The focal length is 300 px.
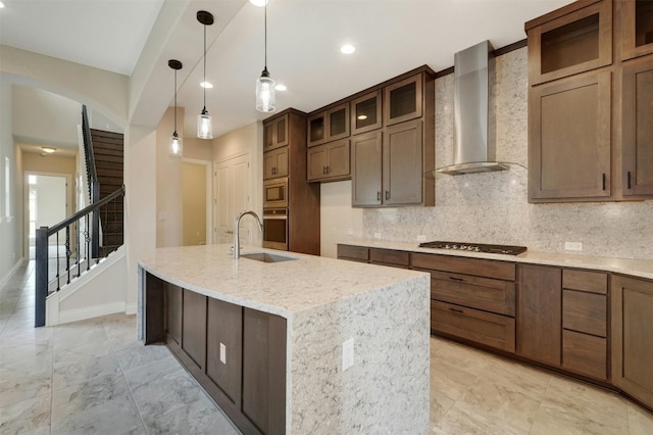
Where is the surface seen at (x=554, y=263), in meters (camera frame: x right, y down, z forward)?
(1.73, 0.35, 2.24)

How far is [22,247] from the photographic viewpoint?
750 centimetres

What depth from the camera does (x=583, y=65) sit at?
230 cm

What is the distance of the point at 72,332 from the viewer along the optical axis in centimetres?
310

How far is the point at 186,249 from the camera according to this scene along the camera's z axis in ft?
9.28

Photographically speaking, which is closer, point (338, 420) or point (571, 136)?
point (338, 420)

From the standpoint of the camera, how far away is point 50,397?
1.99m

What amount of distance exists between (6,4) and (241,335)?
330 centimetres

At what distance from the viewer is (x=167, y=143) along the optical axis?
4383mm

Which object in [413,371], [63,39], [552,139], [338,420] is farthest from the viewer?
[63,39]

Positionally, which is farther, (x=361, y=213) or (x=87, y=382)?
(x=361, y=213)

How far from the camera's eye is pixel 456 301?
2791 mm

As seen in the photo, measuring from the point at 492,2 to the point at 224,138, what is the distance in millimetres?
4932

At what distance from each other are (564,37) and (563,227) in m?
1.65

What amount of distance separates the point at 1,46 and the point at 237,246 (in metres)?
3.26

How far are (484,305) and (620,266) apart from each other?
968 mm

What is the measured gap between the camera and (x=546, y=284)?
2289 millimetres

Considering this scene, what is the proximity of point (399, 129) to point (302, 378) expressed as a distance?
3.09m

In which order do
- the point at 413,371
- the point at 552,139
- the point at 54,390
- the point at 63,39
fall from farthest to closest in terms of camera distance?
1. the point at 63,39
2. the point at 552,139
3. the point at 54,390
4. the point at 413,371

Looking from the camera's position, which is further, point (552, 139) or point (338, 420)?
point (552, 139)

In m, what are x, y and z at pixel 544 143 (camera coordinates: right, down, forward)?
(1.83, -0.62, 2.48)

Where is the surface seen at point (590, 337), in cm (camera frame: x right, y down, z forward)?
(188, 86, 211)

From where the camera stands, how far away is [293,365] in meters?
1.03
